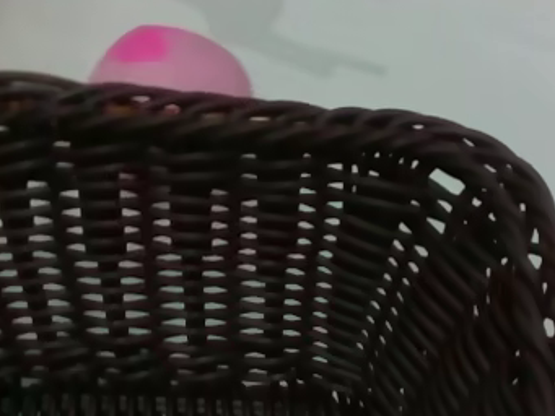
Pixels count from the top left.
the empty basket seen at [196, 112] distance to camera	285 millimeters
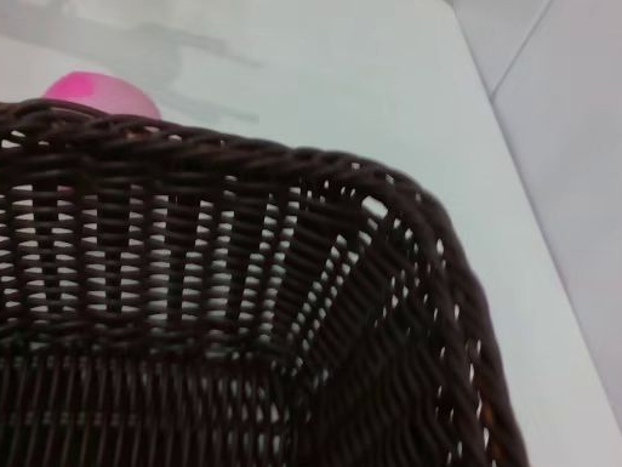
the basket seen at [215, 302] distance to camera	334 millimeters
